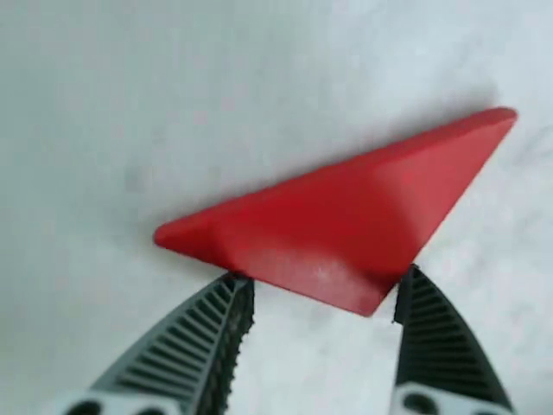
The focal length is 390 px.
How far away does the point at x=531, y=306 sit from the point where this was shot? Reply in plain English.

The depth of the point at x=531, y=306 is 12.6 centimetres.

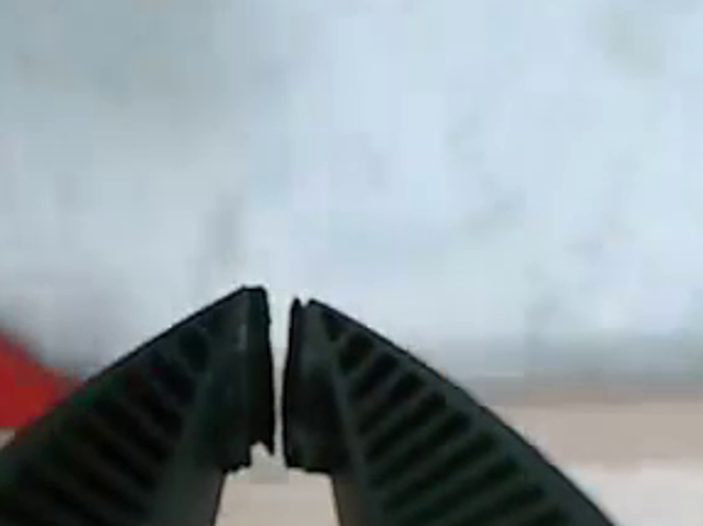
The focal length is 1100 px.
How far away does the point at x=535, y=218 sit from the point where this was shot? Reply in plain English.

The depth of the point at x=535, y=218 is 16.1 centimetres.

